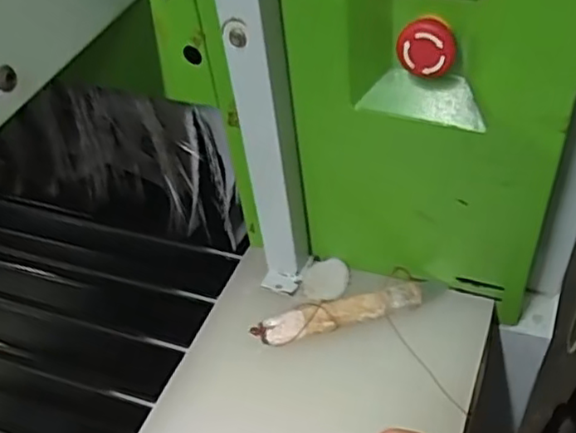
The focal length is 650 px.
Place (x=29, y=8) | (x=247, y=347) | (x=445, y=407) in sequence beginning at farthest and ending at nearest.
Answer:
(x=247, y=347) > (x=445, y=407) > (x=29, y=8)

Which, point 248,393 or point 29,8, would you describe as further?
point 248,393

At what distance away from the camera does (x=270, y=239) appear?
22.79 inches

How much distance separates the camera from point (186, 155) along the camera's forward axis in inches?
24.17

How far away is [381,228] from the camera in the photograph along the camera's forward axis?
0.553 meters

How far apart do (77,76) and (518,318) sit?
0.436 m

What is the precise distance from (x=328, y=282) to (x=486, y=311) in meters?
0.143

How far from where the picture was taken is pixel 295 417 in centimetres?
50.1

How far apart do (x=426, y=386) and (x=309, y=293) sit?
0.137m

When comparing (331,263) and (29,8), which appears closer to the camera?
(29,8)

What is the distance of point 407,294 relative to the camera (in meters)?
0.555

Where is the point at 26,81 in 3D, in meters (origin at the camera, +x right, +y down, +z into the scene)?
(-0.144, -0.073, 0.393)

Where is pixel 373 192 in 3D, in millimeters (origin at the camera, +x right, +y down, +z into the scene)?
(70, -18, 529)

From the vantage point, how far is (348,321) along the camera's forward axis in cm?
54.2

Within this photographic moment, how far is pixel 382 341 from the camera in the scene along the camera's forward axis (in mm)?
532

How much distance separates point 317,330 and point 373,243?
0.092 m

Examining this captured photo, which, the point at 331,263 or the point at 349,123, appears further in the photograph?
the point at 331,263

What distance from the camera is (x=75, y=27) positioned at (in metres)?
0.429

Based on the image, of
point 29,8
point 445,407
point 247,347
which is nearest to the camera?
point 29,8

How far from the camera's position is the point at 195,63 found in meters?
0.514

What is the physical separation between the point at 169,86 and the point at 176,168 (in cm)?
10.3

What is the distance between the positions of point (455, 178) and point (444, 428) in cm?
19.0

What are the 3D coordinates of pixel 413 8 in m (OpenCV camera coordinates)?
(0.084, -0.134, 0.450)
